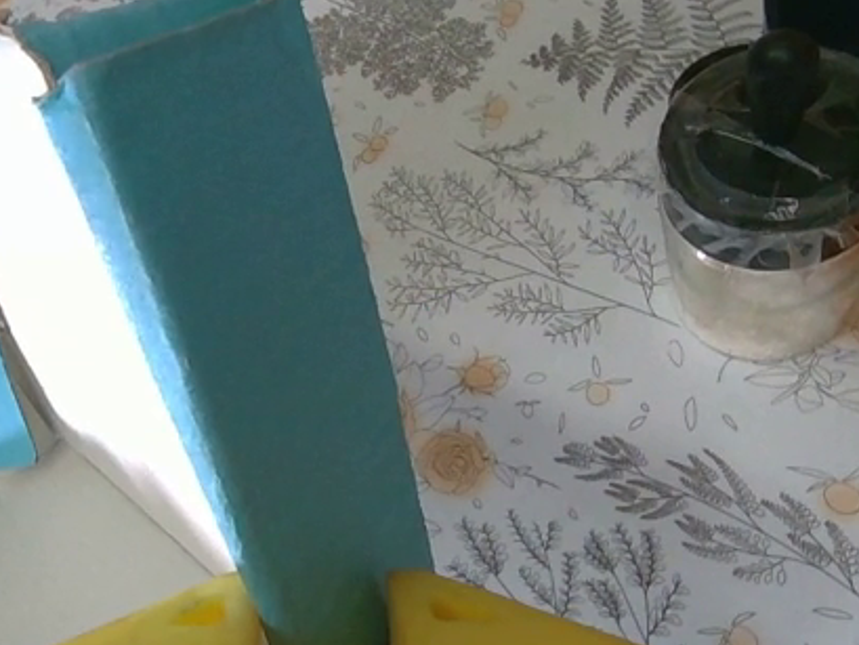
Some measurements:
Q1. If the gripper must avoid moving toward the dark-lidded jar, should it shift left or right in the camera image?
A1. left

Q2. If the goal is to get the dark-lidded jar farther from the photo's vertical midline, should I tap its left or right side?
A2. left

